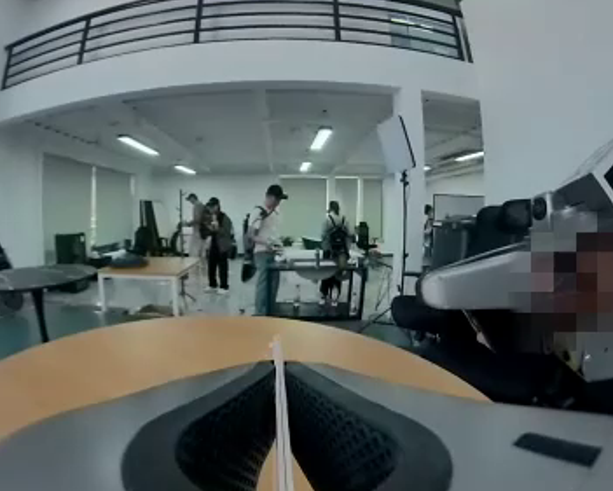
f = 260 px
nearer to lens (the spot at (93, 226) / the spot at (344, 318)): The spot at (344, 318).
the spot at (123, 46) distance to camera: 2.02 m.
camera depth of the spot at (75, 327): 2.07 m.
closer one (the spot at (182, 126), the spot at (198, 49)): The spot at (198, 49).
depth of the spot at (67, 243): 3.20 m.
